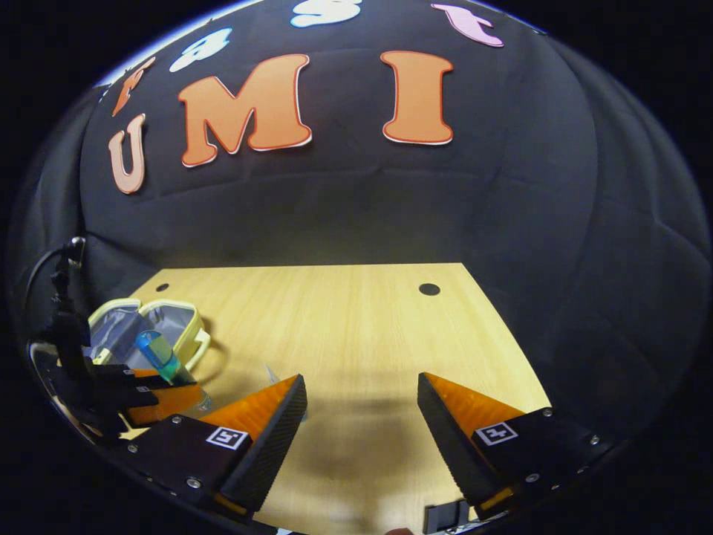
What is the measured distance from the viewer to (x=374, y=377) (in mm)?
343

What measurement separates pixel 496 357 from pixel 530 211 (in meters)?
0.45

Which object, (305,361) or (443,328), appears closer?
(305,361)

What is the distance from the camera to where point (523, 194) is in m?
0.48

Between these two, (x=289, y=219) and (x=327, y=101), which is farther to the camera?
(x=289, y=219)

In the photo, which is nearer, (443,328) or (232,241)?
(443,328)

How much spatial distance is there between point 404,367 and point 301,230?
0.44 m

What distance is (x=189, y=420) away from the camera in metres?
0.06

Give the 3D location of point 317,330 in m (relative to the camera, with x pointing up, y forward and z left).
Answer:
(-0.139, 0.449, 0.076)

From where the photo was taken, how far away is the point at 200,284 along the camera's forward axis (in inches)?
23.85

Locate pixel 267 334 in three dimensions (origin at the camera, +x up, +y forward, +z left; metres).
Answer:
(-0.149, 0.438, 0.177)

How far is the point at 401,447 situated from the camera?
0.736 ft

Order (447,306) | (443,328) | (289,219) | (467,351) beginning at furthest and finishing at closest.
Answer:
(289,219) > (447,306) > (443,328) > (467,351)

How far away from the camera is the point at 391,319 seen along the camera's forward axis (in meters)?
0.47

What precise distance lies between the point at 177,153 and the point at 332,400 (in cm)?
73.3

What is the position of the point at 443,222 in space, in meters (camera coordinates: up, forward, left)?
(0.130, 0.570, -0.221)

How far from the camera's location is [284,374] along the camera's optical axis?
0.35 m

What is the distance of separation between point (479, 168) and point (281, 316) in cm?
59.4

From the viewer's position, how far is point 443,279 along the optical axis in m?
0.59

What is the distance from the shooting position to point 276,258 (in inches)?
25.85

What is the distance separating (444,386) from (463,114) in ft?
1.87

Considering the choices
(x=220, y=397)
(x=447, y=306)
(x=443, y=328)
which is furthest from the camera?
(x=447, y=306)

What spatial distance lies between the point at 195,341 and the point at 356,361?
0.976 ft
